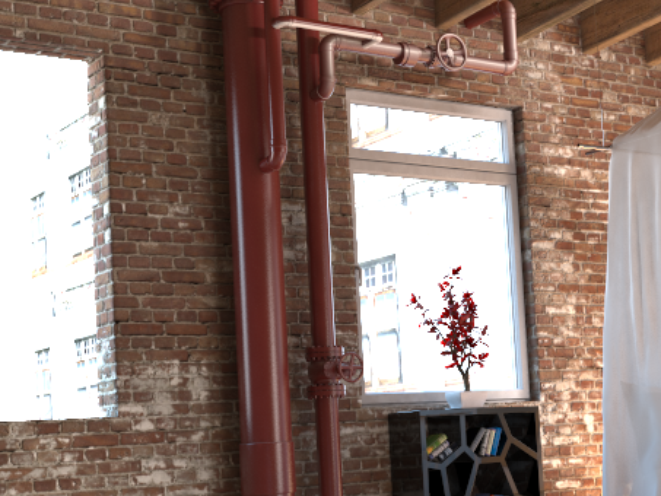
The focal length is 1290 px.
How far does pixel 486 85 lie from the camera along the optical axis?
7.79 meters

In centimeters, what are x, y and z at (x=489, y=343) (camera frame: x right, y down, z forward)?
(95, 57, 762)

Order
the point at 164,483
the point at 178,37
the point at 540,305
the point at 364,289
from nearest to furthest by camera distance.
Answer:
the point at 164,483 → the point at 178,37 → the point at 364,289 → the point at 540,305

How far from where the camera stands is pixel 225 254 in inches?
262

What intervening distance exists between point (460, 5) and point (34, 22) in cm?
246

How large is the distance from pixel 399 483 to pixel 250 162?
1.92 m

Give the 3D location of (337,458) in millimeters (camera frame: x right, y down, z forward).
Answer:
(42, 1079, 6528)

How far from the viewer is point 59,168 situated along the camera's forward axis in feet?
120

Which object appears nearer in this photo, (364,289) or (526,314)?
(364,289)

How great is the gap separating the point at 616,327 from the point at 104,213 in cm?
257

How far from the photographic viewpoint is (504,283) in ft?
25.4

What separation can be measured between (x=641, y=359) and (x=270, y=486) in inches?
74.5

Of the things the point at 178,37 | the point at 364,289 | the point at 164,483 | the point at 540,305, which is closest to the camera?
the point at 164,483

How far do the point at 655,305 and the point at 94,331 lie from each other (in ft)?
95.3

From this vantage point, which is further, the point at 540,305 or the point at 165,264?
the point at 540,305

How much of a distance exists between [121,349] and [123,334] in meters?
0.07

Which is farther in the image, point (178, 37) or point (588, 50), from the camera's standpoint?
point (588, 50)

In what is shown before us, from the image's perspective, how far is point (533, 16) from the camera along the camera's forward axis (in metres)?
7.79

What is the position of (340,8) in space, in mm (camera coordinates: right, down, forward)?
(56, -1330, 7294)

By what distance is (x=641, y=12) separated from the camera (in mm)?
7849

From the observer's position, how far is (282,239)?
6538 millimetres

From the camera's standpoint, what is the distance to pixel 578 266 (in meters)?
7.97

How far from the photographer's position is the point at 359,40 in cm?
684
